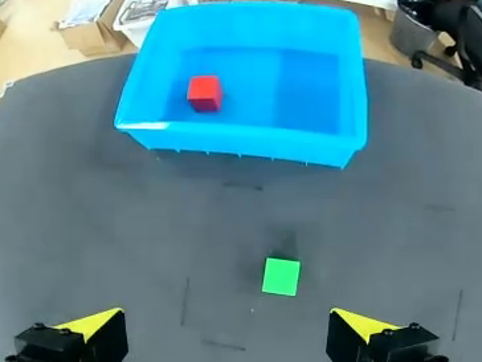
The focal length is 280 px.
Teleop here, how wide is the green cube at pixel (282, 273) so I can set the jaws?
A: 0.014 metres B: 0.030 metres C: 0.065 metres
B

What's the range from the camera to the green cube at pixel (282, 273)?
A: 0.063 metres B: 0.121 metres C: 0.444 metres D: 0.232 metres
D

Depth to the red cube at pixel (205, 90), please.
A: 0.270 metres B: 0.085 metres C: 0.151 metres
A

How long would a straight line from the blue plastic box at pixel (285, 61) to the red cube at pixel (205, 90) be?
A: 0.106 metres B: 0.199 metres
A

